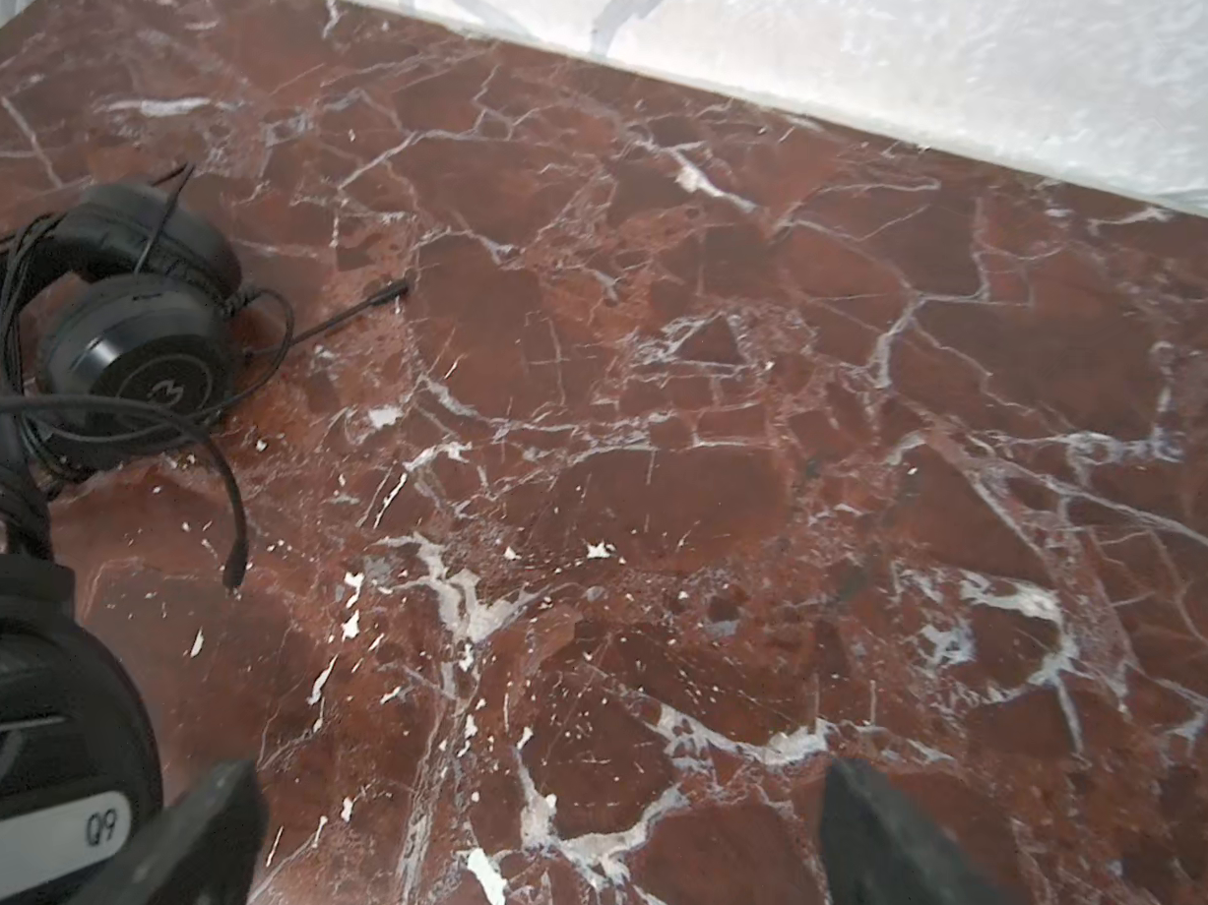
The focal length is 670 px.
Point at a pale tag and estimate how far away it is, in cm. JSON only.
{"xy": [22, 856], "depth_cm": 12.5}
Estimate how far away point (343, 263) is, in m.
0.49
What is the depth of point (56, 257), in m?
0.41
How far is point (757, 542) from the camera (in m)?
0.38
